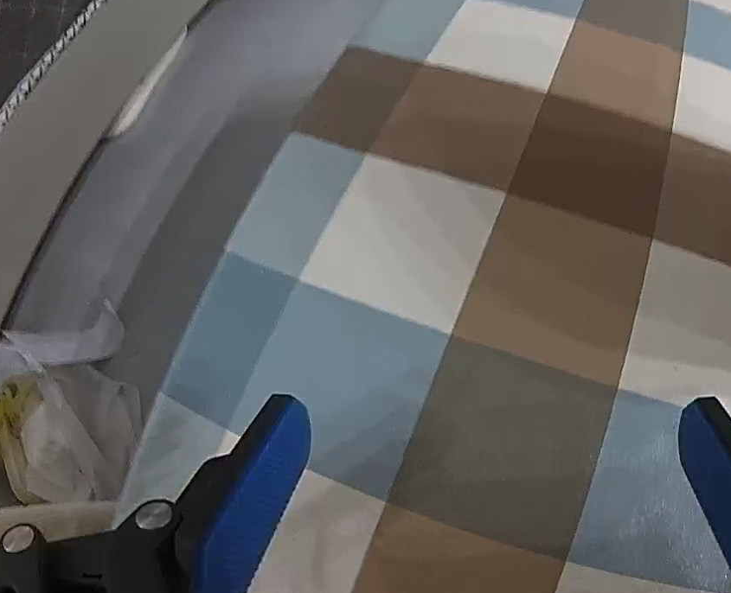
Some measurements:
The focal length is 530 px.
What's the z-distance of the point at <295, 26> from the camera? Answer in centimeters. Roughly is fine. I'd estimate 80 cm.
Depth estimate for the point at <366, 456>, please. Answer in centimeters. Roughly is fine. 18 cm or so.
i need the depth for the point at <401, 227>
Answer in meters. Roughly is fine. Maybe 0.21 m.
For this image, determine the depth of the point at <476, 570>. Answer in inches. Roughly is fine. That's 6 in.
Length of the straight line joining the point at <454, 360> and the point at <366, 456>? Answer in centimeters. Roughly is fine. approx 5 cm
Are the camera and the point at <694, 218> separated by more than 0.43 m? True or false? False
